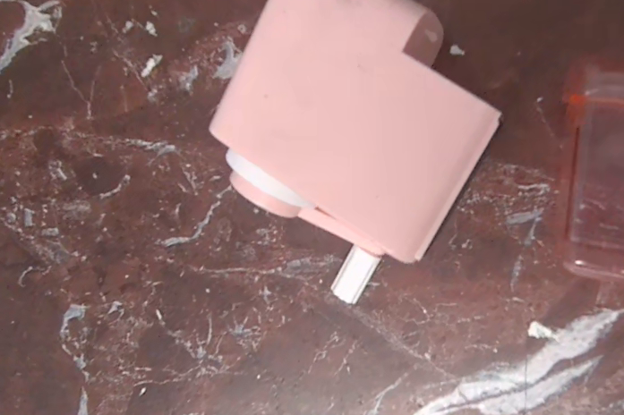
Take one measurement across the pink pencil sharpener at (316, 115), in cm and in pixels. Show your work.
Physical size ≈ 7.5 cm
Edge pixels: (236, 69), (457, 196)
Size in pixels = sqrt((457 - 236)^2 + (196 - 69)^2) = 255 px
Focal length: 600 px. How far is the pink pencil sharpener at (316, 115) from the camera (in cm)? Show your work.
Depth = focal length * physical size / size in pixels = 600 * 7.5 / 255 = 17.6 cm
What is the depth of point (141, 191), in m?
0.248
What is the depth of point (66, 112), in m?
0.253
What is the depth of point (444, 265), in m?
0.228
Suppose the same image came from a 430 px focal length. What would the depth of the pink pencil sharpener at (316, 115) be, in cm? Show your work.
Depth = focal length * physical size / size in pixels = 430 * 7.5 / 255 = 12.6 cm
